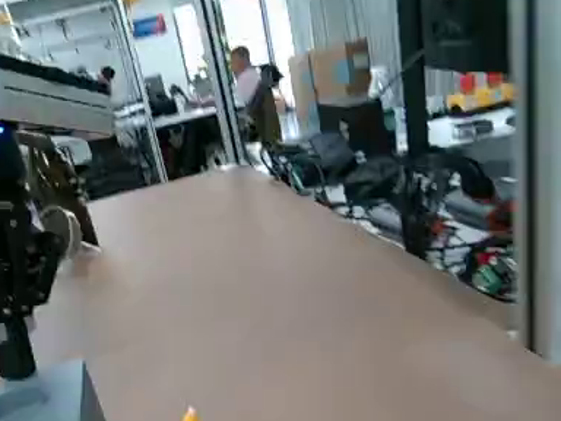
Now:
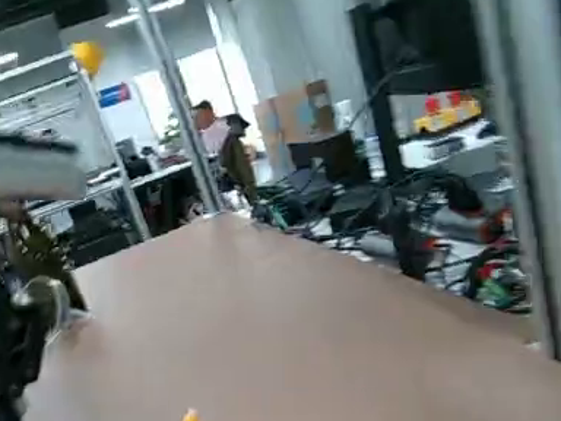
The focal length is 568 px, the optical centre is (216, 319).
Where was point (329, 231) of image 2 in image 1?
[343, 198]
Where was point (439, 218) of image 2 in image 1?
[450, 200]
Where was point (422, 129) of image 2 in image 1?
[455, 107]
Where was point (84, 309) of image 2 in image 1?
[94, 243]
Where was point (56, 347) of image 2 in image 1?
[66, 275]
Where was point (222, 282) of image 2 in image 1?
[232, 235]
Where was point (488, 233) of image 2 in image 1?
[495, 221]
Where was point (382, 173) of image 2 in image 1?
[404, 146]
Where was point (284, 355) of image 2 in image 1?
[279, 312]
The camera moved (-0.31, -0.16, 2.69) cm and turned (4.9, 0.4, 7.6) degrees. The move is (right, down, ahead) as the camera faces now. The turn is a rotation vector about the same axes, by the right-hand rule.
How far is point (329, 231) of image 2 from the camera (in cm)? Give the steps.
In image 1: (343, 198)
Lens distortion: small
Without the rotation = (343, 198) rotated by (-4.9, -0.4, -7.6) degrees = (323, 233)
Shift in x = 323 - 329 = -6 px, too small to triangulate
Estimated depth: about 92.4 cm
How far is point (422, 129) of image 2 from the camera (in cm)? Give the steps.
In image 1: (455, 107)
Lens distortion: small
Without the rotation = (455, 107) rotated by (-4.9, -0.4, -7.6) degrees = (417, 133)
Shift in x = 417 - 422 = -5 px, too small to triangulate
Estimated depth: about 149.9 cm
